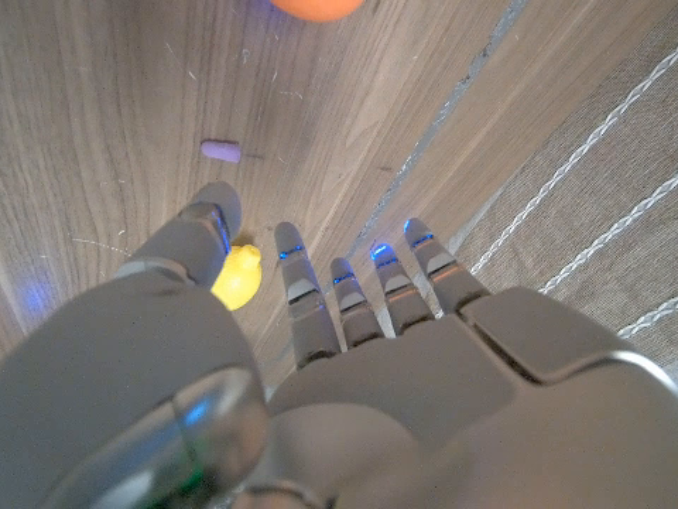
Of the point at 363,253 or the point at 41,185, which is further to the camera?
the point at 363,253

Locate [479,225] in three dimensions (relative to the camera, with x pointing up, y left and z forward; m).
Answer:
(0.049, -0.260, 0.565)

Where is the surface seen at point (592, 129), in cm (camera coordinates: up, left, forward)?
(15.9, -35.1, 41.6)

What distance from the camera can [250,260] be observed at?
0.333 meters

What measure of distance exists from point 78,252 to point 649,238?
0.608 m

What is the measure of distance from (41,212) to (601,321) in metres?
0.615

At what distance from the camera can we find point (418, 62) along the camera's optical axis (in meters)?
0.268

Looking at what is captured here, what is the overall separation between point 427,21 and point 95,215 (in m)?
0.285

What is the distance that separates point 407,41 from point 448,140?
0.480 ft

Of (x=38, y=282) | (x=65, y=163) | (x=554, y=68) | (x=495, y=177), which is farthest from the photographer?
(x=495, y=177)

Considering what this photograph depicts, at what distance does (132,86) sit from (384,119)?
19.7 centimetres

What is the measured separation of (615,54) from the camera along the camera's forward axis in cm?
37.3

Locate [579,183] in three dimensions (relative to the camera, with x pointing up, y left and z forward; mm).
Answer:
(94, -346, 432)

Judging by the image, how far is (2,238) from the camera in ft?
0.770

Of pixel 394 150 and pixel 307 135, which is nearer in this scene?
pixel 307 135

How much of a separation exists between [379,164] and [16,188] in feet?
0.938

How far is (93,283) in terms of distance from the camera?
0.301 meters

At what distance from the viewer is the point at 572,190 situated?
0.441 m

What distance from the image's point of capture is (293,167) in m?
0.298

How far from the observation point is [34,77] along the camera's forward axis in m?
0.177

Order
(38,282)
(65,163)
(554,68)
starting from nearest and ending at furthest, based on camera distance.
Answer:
(65,163)
(38,282)
(554,68)

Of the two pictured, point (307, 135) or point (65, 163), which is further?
point (307, 135)

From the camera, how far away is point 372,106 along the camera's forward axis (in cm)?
28.3
